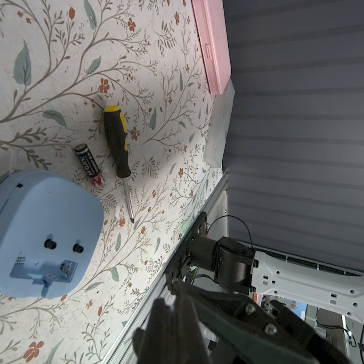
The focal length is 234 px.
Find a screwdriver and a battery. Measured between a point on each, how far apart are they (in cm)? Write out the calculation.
Screwdriver: at (117, 146), depth: about 26.6 cm
Battery: at (89, 165), depth: about 24.3 cm
Gap in the image plane: about 3.3 cm
Depth gap = 26.6 - 24.3 = 2.3 cm
Straight-line distance = sqrt(gap in the image plane^2 + depth gap^2) = sqrt(3.3^2 + 2.3^2) = 4.0 cm
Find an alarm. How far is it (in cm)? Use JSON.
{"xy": [38, 232], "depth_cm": 17.3}
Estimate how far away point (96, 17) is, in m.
0.24
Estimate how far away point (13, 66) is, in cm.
18.1
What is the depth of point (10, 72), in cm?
17.9
